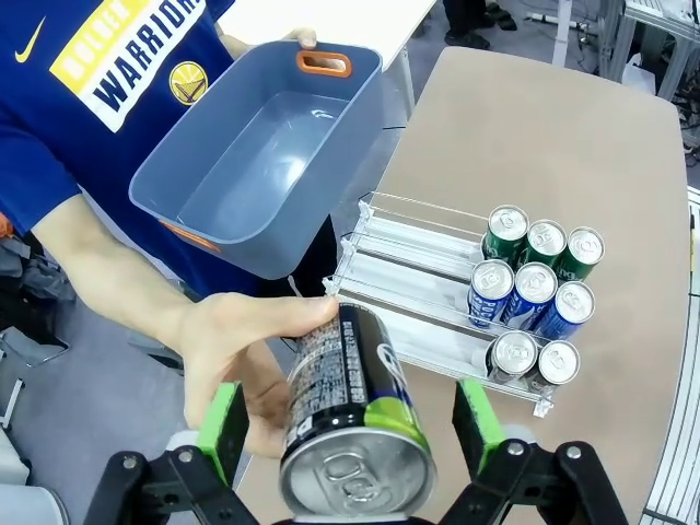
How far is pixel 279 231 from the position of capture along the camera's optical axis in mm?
355

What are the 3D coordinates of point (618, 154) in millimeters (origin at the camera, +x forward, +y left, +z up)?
(623, -519, 216)

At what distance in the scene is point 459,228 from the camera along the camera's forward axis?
2.085ft

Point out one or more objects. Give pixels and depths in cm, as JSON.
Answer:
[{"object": "black can", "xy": [351, 421], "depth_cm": 10.6}]

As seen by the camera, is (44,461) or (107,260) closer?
(107,260)

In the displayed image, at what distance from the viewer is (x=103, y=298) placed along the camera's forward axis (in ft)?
1.051

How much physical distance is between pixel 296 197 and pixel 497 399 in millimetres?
395

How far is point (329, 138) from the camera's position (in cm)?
36.5

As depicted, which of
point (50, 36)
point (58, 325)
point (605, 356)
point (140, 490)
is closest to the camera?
point (140, 490)

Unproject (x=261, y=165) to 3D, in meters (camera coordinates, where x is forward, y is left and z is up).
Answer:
(0.482, 0.115, 0.127)

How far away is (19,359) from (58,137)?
253.8 cm

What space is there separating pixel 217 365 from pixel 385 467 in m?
0.138

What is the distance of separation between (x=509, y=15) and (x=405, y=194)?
7.658 feet

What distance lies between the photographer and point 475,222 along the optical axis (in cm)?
63.3

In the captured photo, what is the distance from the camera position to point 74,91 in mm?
337

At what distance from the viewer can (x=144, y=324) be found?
28.5 cm

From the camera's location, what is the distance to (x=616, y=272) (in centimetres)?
54.0

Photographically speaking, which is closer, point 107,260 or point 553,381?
point 107,260
